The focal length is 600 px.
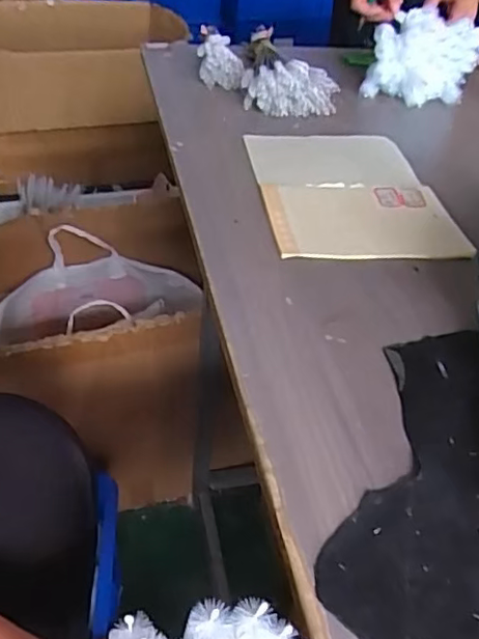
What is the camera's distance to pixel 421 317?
0.487 m

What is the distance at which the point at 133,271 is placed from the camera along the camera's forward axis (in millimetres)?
1039

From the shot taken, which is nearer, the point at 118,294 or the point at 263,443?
the point at 263,443

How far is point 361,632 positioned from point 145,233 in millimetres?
872

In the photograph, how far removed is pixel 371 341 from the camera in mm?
462

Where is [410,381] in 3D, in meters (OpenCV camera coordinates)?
(0.123, 0.045, 0.432)

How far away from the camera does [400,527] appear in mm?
336

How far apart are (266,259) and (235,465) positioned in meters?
0.622

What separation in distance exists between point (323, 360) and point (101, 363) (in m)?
0.436

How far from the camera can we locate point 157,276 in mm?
1037

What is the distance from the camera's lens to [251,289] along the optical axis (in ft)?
1.638

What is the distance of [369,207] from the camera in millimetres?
620

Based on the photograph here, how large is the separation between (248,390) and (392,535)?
0.136 meters

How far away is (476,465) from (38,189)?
3.735ft

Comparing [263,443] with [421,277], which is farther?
[421,277]

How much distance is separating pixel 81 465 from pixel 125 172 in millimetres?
1605

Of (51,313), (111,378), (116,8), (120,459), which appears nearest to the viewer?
(111,378)

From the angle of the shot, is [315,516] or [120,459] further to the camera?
[120,459]

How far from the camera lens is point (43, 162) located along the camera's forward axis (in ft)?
5.982

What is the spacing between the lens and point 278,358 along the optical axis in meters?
0.440

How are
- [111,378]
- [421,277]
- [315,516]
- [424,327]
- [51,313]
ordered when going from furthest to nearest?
[51,313] > [111,378] > [421,277] > [424,327] > [315,516]

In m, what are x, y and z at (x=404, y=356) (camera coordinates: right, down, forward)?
(0.125, 0.028, 0.454)

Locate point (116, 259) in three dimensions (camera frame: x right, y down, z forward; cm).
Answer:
(-20.8, -10.0, 102.0)
